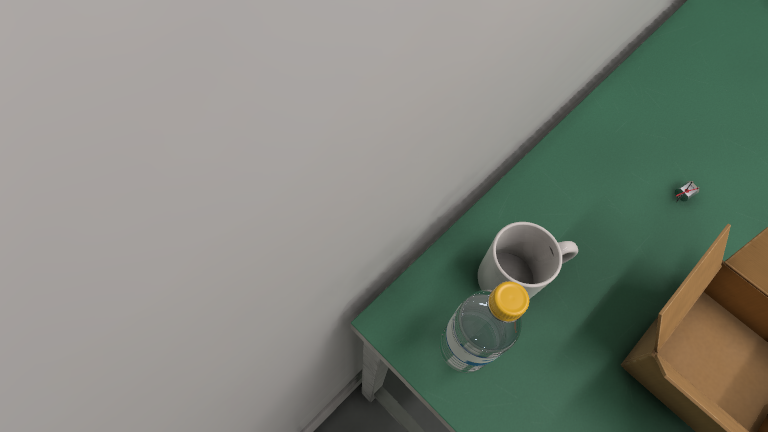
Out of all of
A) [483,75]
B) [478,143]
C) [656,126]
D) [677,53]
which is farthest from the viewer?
[677,53]

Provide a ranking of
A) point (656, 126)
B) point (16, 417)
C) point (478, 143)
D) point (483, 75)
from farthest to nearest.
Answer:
point (656, 126)
point (478, 143)
point (483, 75)
point (16, 417)

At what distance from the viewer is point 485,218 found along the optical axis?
2.309 feet

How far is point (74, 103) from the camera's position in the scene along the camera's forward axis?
16.0cm

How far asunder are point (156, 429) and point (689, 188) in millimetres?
721

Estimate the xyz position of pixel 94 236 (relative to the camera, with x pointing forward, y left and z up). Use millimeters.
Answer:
(209, 119, -8)

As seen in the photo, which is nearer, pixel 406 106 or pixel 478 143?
pixel 406 106

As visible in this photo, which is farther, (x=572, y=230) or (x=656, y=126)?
(x=656, y=126)

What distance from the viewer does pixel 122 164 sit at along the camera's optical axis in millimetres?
193

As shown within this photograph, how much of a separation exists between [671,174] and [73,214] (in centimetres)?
77.5

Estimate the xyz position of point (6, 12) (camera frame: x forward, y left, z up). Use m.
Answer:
(0.128, 0.095, 0.051)

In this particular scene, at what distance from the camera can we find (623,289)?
2.194 ft

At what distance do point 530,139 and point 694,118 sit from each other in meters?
0.25

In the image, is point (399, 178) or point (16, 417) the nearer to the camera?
point (16, 417)

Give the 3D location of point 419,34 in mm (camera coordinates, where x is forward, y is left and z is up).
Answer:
(297, -21, 106)

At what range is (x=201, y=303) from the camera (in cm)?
32.8

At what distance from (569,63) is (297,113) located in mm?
497

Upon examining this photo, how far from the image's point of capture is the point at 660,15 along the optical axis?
935mm

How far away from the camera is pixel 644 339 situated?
0.62 metres

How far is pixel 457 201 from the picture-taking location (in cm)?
72.1

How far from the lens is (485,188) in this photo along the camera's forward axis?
32.18 inches

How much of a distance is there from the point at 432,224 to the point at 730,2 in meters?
0.70

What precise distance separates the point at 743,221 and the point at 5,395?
0.84 meters
